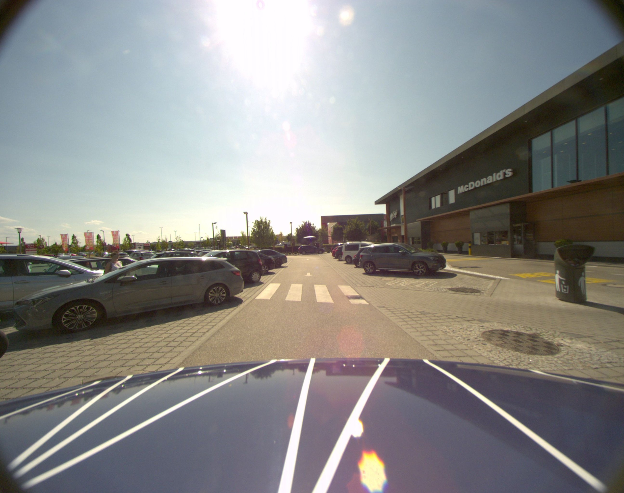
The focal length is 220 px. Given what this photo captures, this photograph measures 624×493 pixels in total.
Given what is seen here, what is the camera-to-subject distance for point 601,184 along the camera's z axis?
34.2 ft

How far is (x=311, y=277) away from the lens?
1243 cm

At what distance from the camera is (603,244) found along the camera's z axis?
36.2 ft

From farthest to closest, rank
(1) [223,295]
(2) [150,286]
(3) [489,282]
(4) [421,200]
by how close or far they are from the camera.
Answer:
(4) [421,200], (3) [489,282], (1) [223,295], (2) [150,286]

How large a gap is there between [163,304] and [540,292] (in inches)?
417

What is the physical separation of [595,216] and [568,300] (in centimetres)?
1107

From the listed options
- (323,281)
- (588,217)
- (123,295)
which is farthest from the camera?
(588,217)

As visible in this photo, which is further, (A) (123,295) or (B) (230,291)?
(B) (230,291)

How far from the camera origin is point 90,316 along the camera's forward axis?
4462 millimetres

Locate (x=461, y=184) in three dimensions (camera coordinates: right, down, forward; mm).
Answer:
(14153, -6116, 20886)

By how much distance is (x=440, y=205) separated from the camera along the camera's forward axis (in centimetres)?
2478

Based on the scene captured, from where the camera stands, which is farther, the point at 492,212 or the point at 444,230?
the point at 444,230

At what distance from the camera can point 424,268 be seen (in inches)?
396

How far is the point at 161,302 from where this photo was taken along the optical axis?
211 inches

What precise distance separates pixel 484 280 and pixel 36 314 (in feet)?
42.0

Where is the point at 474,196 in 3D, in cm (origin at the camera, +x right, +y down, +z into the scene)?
(1419, -460, 1922)

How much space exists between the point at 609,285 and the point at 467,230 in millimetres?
14156

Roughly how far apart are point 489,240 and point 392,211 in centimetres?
2127

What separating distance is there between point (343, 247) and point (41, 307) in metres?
17.0

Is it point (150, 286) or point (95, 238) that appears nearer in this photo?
point (150, 286)

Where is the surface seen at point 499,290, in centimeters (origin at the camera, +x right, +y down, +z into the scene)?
(591, 133, 696)

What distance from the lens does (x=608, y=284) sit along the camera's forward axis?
7.55 meters

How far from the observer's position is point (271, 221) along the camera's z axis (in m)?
26.6
